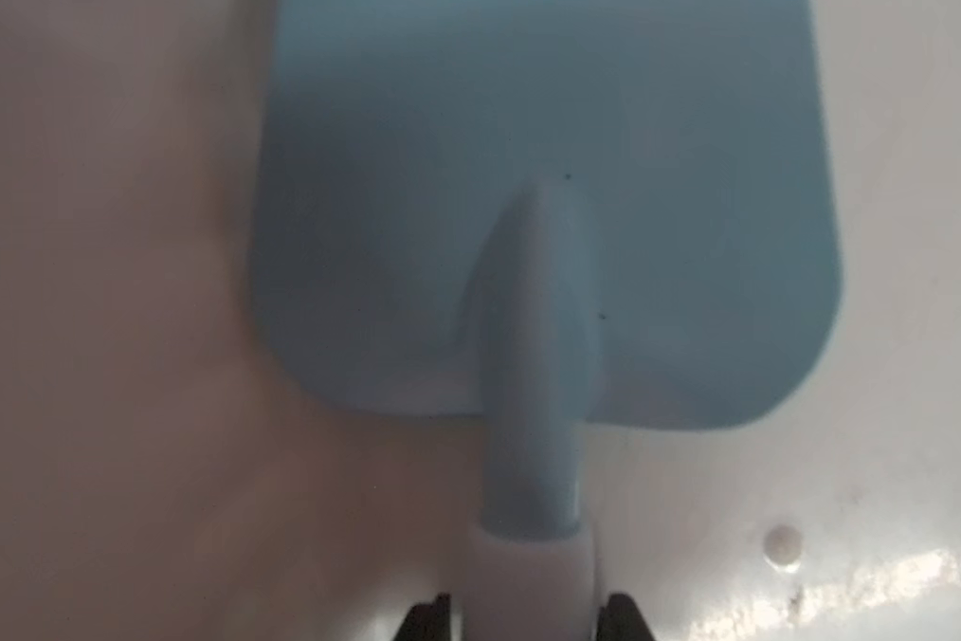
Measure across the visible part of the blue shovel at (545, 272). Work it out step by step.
Physical size ≈ 8.6 cm
Edge pixels: (250, 272), (839, 272)
Size in the image = 839 - 250 = 589 px
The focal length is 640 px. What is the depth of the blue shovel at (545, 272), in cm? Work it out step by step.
Distance = focal length · physical size / size in the image = 640 · 8.6 / 589 = 9.3 cm
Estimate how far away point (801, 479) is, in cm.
9.8
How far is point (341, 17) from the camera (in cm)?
9.0
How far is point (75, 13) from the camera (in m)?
0.092
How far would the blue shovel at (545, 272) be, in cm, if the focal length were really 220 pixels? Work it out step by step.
Distance = focal length · physical size / size in the image = 220 · 8.6 / 589 = 3.2 cm
